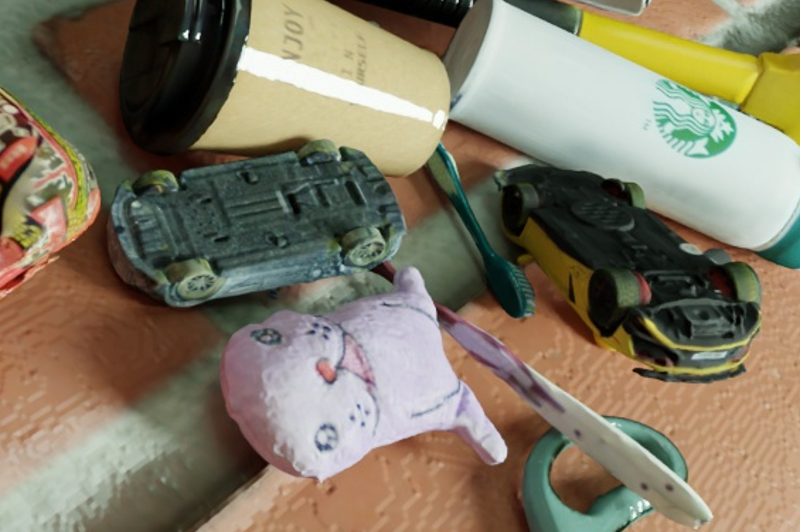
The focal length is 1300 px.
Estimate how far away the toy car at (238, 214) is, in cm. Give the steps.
Edge pixels: (109, 251), (396, 199)
True span parallel to the image plane ≈ 11.5 cm
Span in pixels = √((396 − 109)² + (251 − 199)²) = 292 px
Depth = focal length × true span / span in pixels = 1300 × 11.5 / 292 = 51.2 cm
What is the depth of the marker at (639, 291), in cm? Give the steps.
Edge pixels: (587, 303), (723, 296)
True span parallel to the image plane ≈ 6.5 cm
Span in pixels = √((723 − 587)² + (303 − 296)²) = 136 px
Depth = focal length × true span / span in pixels = 1300 × 6.5 / 136 = 62.1 cm
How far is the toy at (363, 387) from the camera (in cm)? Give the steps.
Edge pixels: (226, 411), (443, 337)
True span parallel to the image plane ≈ 8.2 cm
Span in pixels = √((443 − 226)² + (411 − 337)²) = 229 px
Depth = focal length × true span / span in pixels = 1300 × 8.2 / 229 = 46.6 cm
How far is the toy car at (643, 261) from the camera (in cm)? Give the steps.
Edge pixels: (496, 177), (746, 356)
True span parallel to the image plane ≈ 13.5 cm
Span in pixels = √((746 − 496)² + (356 − 177)²) = 307 px
Depth = focal length × true span / span in pixels = 1300 × 13.5 / 307 = 57.2 cm
